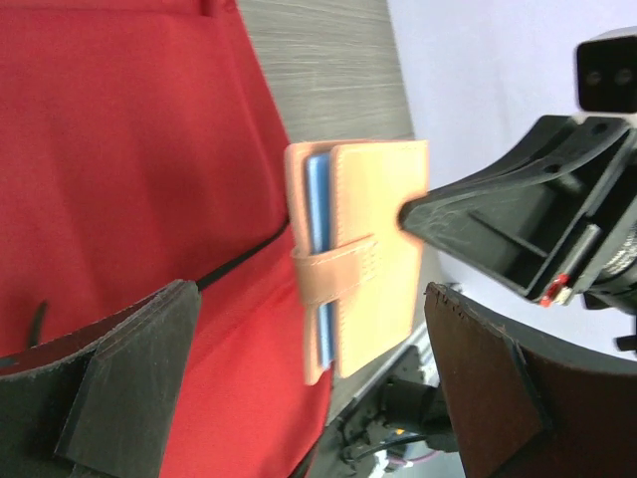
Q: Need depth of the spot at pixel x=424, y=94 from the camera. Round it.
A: 67 centimetres
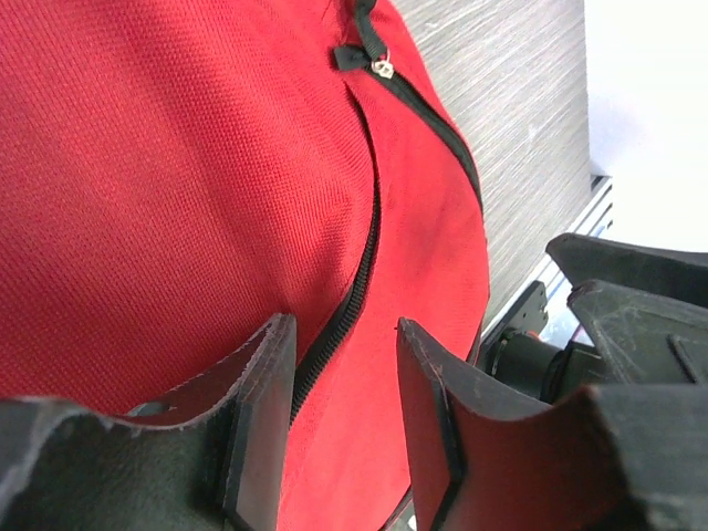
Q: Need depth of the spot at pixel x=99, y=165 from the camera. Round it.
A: 11 centimetres
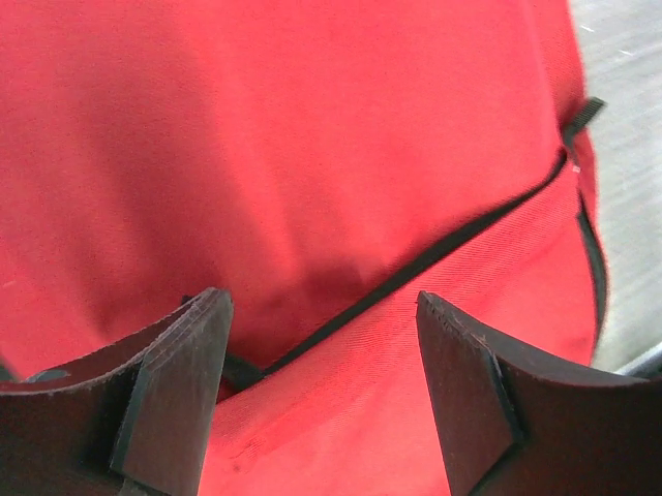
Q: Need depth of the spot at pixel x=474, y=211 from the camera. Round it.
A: 19 centimetres
